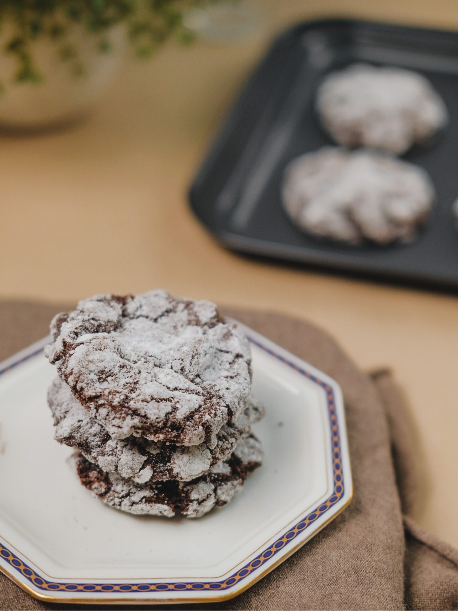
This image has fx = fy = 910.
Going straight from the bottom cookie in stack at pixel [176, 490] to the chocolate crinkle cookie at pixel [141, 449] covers 2.3 centimetres.
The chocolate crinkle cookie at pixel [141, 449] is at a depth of 33.0 centimetres.
